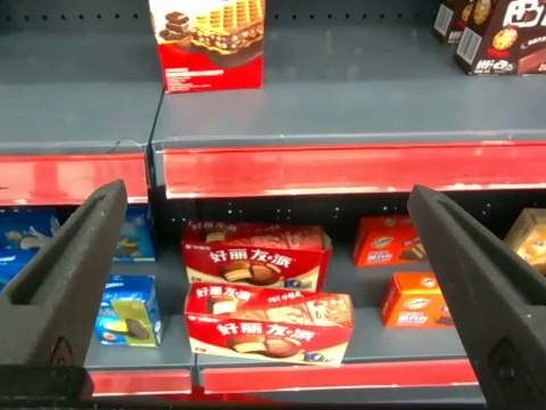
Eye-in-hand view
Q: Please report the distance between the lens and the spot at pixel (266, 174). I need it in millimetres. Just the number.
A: 308
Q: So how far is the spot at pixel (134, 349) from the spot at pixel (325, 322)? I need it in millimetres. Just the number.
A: 306
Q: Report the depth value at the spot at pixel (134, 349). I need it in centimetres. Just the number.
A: 57.3
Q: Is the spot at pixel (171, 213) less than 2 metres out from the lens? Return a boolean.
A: True
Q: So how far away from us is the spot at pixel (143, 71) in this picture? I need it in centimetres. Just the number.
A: 39.3
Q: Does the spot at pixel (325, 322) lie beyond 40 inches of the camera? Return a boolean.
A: False
